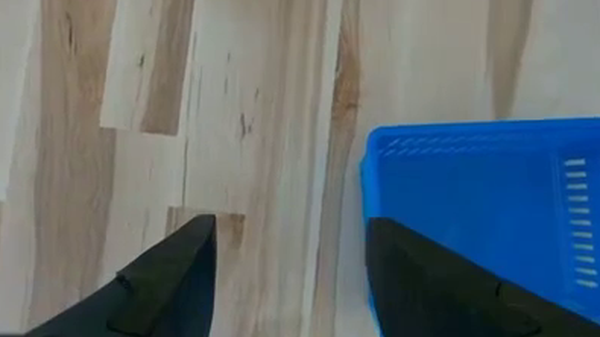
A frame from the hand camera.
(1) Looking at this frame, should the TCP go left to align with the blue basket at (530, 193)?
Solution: No
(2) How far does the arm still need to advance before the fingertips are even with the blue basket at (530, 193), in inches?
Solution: Close to 7.0 inches.
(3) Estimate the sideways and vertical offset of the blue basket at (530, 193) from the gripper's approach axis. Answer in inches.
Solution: Move the gripper 6.2 inches right and 2.7 inches down.
